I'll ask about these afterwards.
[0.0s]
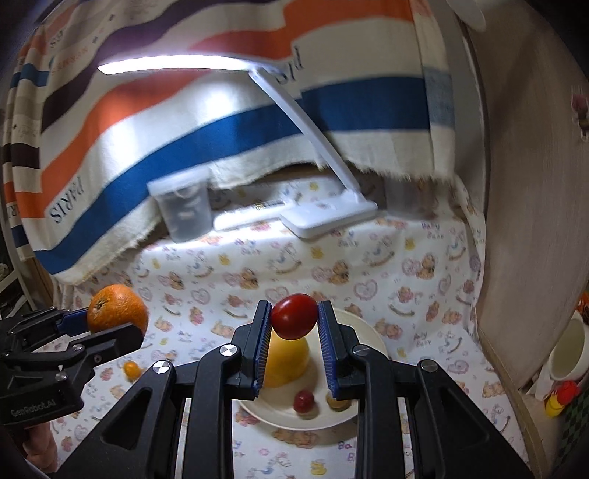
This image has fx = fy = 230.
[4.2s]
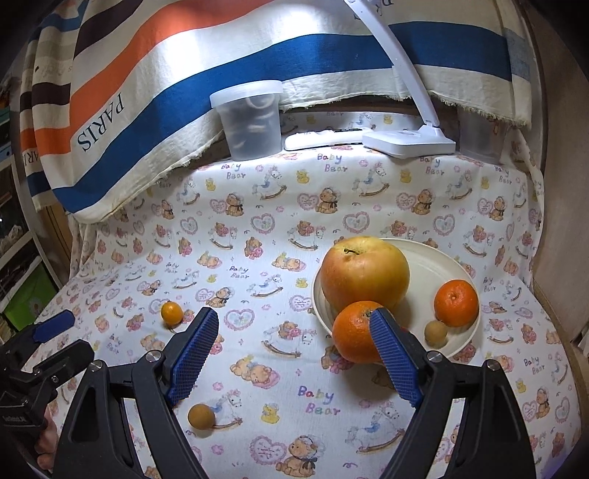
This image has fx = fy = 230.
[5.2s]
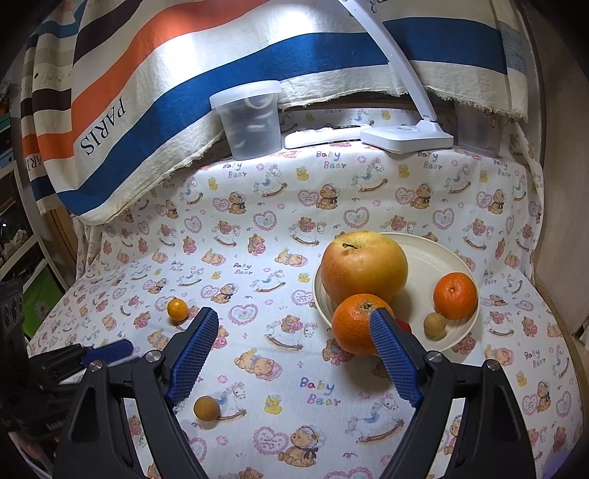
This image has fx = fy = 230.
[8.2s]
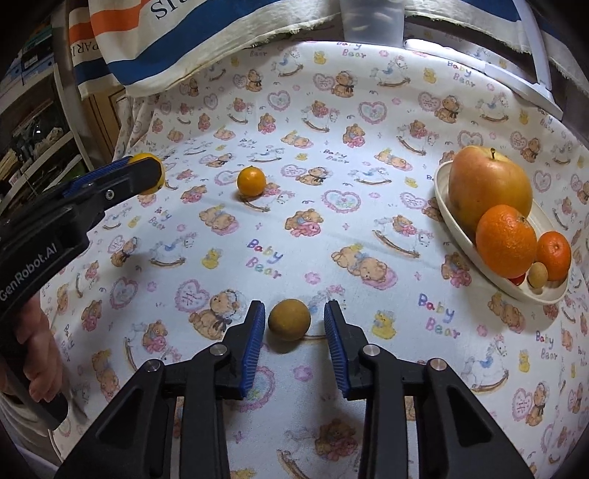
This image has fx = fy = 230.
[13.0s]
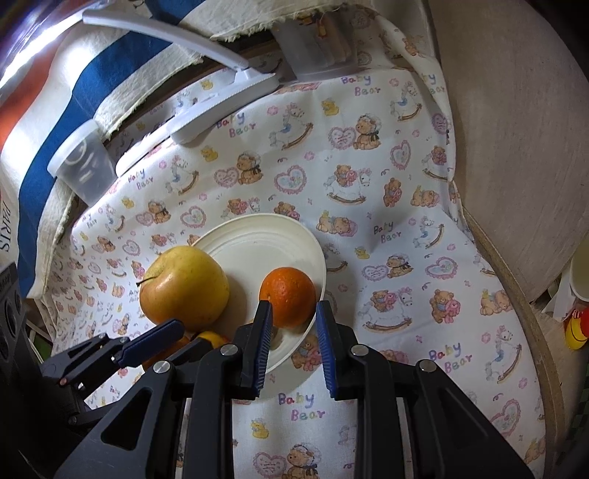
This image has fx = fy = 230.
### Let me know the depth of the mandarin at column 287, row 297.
about 16.5 cm

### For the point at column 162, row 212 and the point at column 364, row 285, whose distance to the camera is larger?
the point at column 162, row 212

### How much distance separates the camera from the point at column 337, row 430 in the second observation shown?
about 13.2 cm

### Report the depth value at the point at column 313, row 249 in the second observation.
about 32.7 cm

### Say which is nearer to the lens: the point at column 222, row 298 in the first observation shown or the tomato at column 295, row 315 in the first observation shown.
the tomato at column 295, row 315 in the first observation shown

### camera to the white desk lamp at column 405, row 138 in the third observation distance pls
about 22.2 cm

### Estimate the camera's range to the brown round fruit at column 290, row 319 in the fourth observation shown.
about 11.6 cm

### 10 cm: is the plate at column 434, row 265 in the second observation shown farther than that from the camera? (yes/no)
yes

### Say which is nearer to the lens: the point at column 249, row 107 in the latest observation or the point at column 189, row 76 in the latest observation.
the point at column 249, row 107 in the latest observation

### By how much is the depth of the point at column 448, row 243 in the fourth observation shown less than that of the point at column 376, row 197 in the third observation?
12.1 cm

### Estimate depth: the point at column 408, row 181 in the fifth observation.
about 23.3 cm

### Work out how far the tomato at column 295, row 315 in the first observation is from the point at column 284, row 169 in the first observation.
about 32.8 cm

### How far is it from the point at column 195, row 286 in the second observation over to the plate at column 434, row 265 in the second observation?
about 33.6 cm

